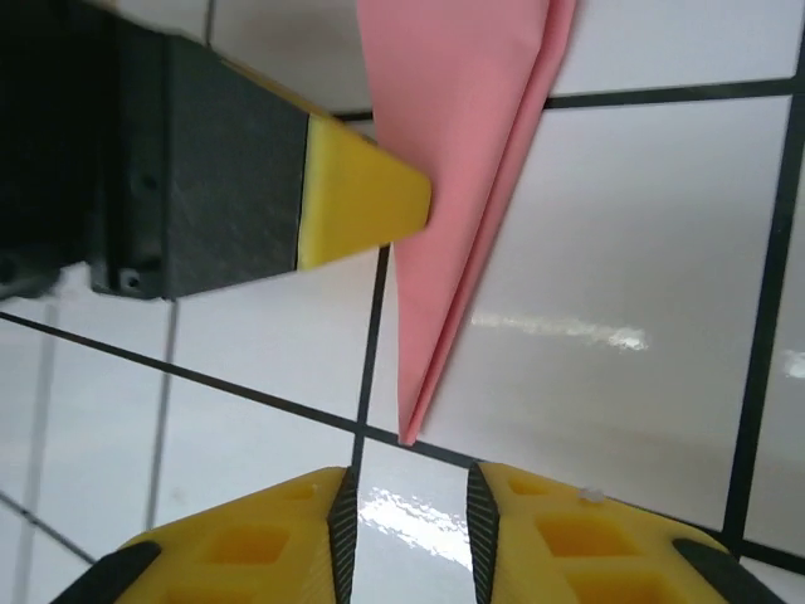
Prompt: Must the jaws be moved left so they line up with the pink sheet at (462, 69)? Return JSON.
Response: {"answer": false}

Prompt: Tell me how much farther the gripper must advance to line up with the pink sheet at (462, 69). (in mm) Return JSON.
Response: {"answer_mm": 88}

